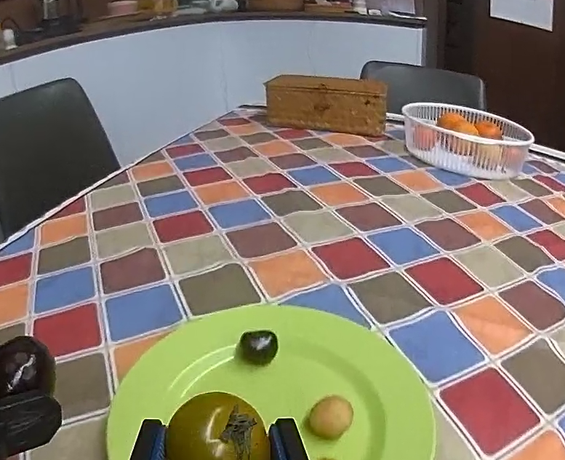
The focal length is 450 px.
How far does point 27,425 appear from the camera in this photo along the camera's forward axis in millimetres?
104

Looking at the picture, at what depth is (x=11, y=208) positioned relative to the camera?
92.1 cm

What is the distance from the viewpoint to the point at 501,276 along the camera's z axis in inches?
18.18

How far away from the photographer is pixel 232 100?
207.5 cm

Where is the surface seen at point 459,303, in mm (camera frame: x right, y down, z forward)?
(176, 66, 416)

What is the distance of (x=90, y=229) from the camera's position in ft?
1.804

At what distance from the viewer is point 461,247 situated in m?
0.513

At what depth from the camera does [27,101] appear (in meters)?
0.985

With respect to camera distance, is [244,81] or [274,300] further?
[244,81]

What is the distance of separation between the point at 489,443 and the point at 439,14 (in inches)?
83.08

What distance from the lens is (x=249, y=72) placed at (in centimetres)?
199.6

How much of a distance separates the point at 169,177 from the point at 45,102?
23.61 inches

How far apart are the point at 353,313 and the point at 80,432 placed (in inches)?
9.91

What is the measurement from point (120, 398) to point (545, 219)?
62.6 centimetres

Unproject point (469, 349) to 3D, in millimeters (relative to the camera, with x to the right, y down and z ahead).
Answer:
(165, 96, 358)

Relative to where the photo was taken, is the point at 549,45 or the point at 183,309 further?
the point at 549,45

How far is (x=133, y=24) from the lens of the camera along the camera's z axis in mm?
1412

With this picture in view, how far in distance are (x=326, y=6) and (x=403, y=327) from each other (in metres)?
1.830

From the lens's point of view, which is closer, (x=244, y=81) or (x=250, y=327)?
(x=250, y=327)

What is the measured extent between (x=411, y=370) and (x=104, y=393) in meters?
0.233

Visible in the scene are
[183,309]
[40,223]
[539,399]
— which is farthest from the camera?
[40,223]

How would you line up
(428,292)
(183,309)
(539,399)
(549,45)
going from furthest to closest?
1. (549,45)
2. (428,292)
3. (183,309)
4. (539,399)

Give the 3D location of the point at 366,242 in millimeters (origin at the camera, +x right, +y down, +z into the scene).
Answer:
(97, 12, 514)
